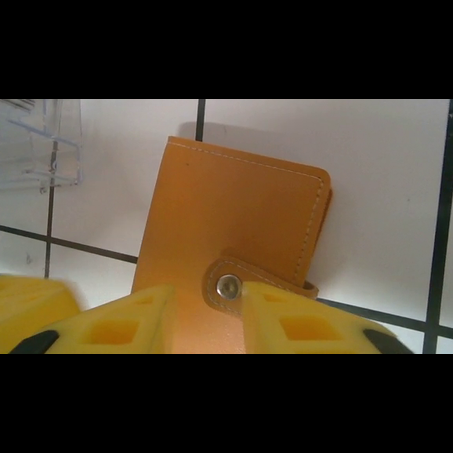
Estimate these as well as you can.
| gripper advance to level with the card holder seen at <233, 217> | 36 millimeters. |
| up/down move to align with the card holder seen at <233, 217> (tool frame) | Up 6 millimeters. |
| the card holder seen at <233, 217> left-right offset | Right 10 millimeters. |
